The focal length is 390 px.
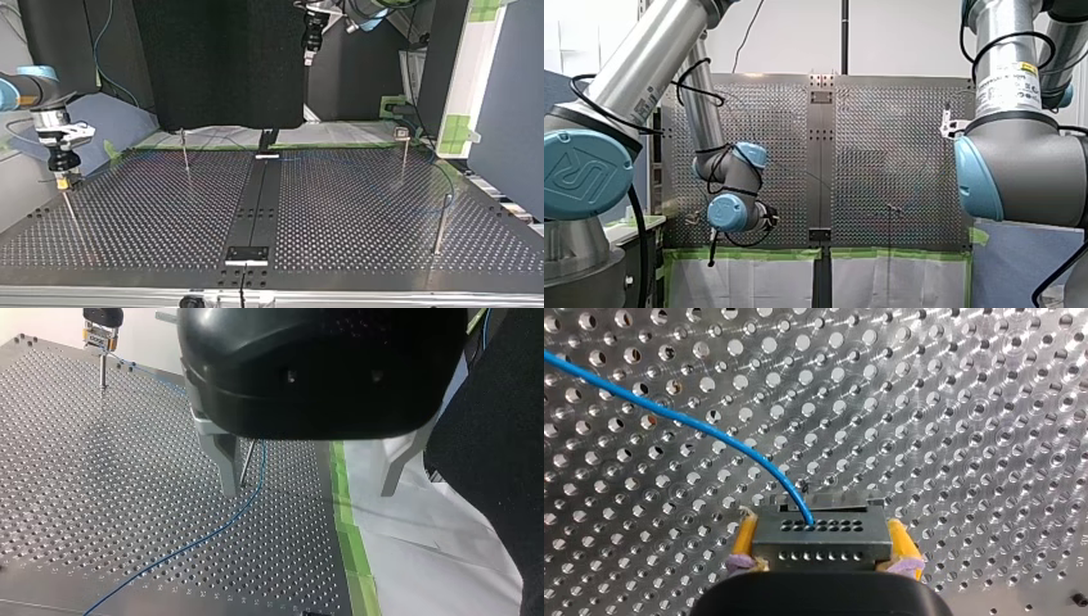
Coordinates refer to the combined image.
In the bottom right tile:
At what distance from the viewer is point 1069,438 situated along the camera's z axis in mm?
263

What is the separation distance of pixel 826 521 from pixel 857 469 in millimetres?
142

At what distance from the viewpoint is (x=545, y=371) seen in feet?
0.743

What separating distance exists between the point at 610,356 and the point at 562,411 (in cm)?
4.7

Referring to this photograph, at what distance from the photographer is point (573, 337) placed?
0.725ft

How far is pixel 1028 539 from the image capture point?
0.956 feet

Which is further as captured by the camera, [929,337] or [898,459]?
[898,459]

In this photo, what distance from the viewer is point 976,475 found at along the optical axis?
0.882 feet

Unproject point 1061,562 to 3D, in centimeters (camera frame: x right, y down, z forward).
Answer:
(19.0, 7.0, 30.1)

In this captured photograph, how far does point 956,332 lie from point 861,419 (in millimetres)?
76

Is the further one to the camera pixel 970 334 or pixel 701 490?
pixel 701 490

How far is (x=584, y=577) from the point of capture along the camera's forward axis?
28.1 cm

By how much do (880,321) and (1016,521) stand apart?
6.90 inches

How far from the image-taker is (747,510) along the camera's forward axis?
0.268 metres

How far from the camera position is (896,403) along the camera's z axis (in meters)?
0.247

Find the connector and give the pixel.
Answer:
(820, 530)

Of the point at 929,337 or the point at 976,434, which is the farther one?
the point at 976,434

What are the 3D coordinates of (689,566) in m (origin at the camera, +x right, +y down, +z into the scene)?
(-0.093, 0.068, 0.282)
